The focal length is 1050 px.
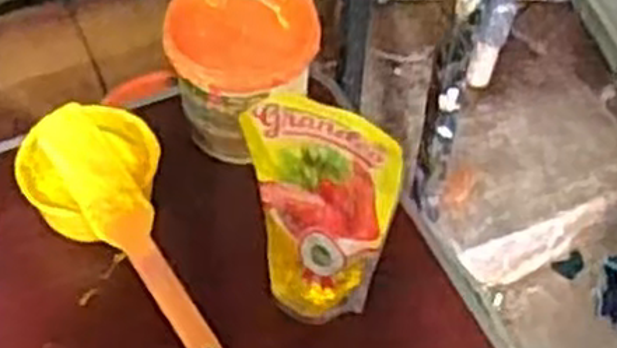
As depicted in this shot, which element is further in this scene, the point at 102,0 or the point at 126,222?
the point at 102,0

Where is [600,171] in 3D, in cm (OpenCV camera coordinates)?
(43.3, -0.4, 160.5)

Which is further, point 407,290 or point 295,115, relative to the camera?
point 407,290

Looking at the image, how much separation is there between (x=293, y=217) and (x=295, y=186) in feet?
0.089

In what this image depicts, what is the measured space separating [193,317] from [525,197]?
85.9 cm

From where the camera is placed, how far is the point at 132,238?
31.77 inches

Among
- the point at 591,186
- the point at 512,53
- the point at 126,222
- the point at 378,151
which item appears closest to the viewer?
the point at 378,151

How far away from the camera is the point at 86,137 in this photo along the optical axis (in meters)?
0.826

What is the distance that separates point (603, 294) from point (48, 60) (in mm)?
959

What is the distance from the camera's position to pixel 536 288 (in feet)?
5.441

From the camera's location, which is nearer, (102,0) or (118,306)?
(118,306)

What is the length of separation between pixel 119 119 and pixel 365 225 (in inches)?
9.30

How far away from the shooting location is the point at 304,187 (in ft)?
2.485

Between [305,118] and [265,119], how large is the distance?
0.029 meters

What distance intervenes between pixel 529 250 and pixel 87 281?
0.921 meters

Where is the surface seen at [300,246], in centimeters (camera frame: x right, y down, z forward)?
(-0.6, 5.4, 77.8)

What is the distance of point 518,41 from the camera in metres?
1.716

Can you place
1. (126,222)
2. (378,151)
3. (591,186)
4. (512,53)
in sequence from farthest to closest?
(512,53) > (591,186) > (126,222) > (378,151)

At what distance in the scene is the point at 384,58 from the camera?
1.761 m

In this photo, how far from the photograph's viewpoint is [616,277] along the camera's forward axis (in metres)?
1.652

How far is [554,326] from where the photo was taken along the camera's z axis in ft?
5.344

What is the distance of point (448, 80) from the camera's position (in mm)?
1127

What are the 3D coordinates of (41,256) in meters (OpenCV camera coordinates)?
(-0.225, 0.070, 0.872)
